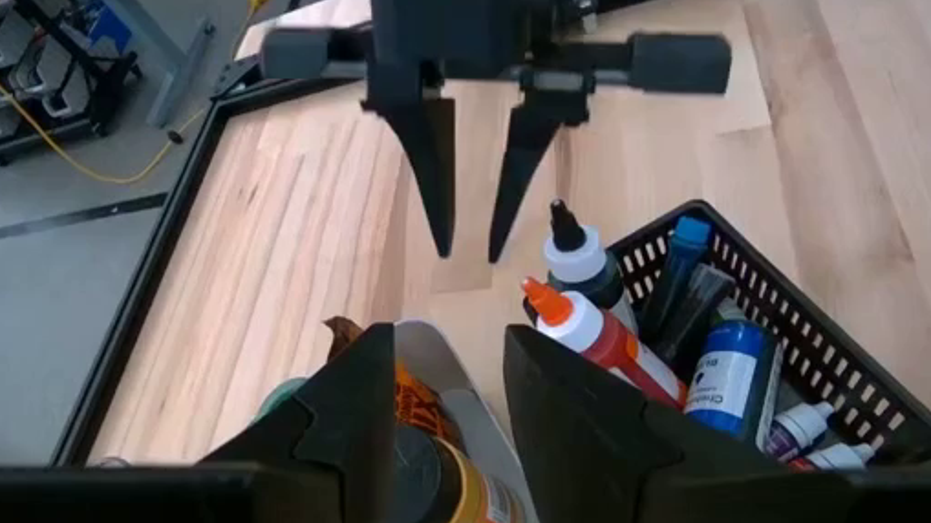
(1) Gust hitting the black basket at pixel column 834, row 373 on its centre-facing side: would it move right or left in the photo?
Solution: Right
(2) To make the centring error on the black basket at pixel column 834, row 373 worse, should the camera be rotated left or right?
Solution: Left
